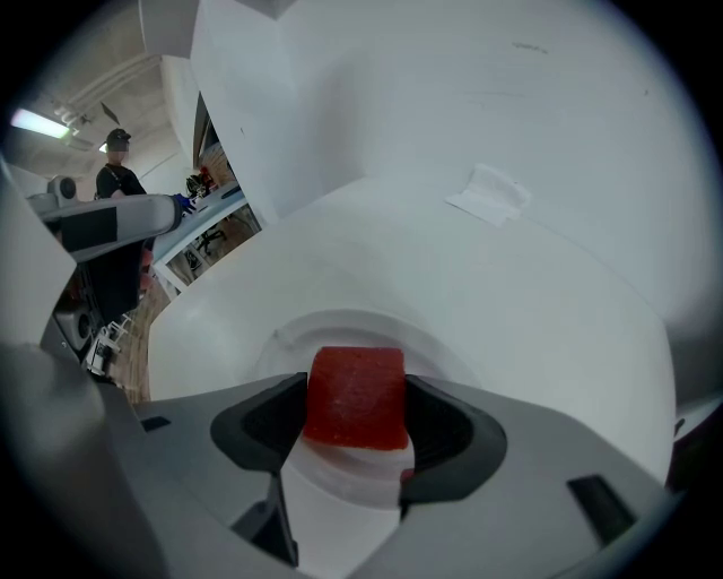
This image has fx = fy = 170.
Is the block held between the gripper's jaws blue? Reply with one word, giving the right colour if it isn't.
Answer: Red
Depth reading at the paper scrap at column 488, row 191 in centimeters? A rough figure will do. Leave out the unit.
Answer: 24
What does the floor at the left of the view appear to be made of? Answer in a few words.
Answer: Wood or wood-look planks
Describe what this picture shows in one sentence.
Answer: A wide-angle view shows a gripper holding an object over a round dish on a white table, with a person in a cap in the background.
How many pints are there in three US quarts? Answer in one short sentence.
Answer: There are six pints in three US quarts.
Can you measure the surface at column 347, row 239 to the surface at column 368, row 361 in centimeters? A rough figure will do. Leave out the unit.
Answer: 19
